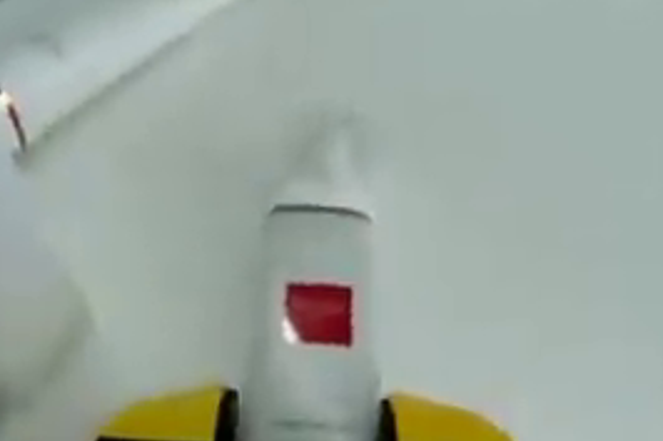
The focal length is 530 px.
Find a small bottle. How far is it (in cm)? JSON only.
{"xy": [310, 394], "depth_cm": 9.6}
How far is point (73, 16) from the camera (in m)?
0.251
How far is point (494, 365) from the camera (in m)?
0.131
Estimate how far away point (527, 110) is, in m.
0.210
